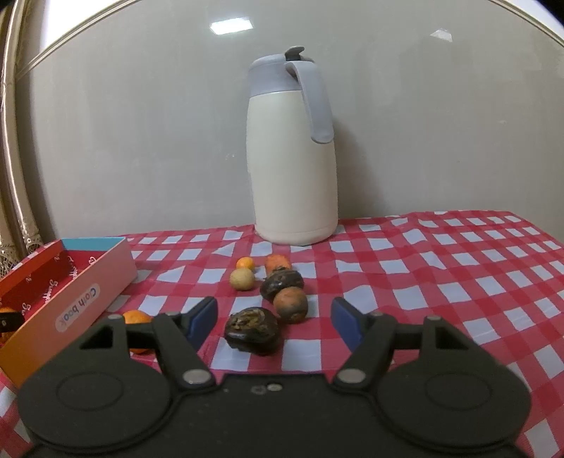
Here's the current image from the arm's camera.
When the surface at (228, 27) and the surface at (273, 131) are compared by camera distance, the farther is the surface at (228, 27).
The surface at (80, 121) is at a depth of 449mm.
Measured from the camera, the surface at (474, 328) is 175mm away.
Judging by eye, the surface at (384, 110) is 407mm from the camera.
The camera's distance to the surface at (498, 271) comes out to 238mm.
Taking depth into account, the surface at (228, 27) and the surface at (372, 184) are 409mm apart.
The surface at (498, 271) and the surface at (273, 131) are 342mm apart.
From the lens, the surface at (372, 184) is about 463mm away.
